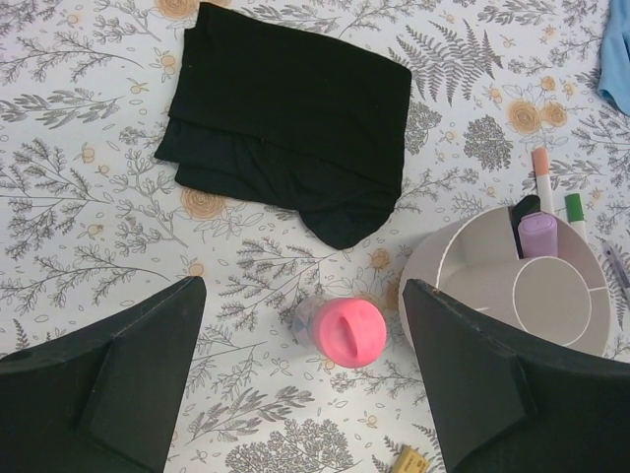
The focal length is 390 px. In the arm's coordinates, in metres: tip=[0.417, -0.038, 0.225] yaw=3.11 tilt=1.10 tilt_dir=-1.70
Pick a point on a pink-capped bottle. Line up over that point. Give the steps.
Pink-capped bottle: at (346, 329)
Spot straight below the gripper: (262, 307)
Offset right in the image ≈ 0.039 m
Offset up in the image ≈ -0.018 m
Image right, in the arm's axes = (cos(yaw), sin(yaw)) = (cos(3.11), sin(3.11)) = (-1.000, 0.032)
Image up, in the arm's axes = (-sin(yaw), cos(yaw)) = (-0.032, -1.000)
Move = offset right × image right + offset up × image up = 0.039 × (-1.000, 0.032) + (-0.018) × (-0.032, -1.000) = (-0.038, 0.019) m
Goal = tip + move = (0.417, -0.038) + (-0.038, 0.019) = (0.379, -0.019) m
Length of the move = √((-0.038)² + 0.019²) = 0.042 m
Lined up already (within 0.02 m)? 0.042 ≥ 0.02, so no
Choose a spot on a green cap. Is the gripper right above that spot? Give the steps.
Green cap: at (574, 202)
Spot straight below the gripper: (262, 307)
Offset right in the image ≈ 0.330 m
Offset up in the image ≈ 0.113 m
Image right, in the arm's axes = (cos(yaw), sin(yaw)) = (cos(3.11), sin(3.11)) = (-1.000, 0.032)
Image up, in the arm's axes = (-sin(yaw), cos(yaw)) = (-0.032, -1.000)
Move = offset right × image right + offset up × image up = 0.330 × (-1.000, 0.032) + 0.113 × (-0.032, -1.000) = (-0.334, -0.102) m
Goal = tip + move = (0.417, -0.038) + (-0.334, -0.102) = (0.083, -0.140) m
Length of the move = √((-0.334)² + (-0.102)²) = 0.349 m
Lined up (within 0.02 m)? 0.349 ≥ 0.02, so no
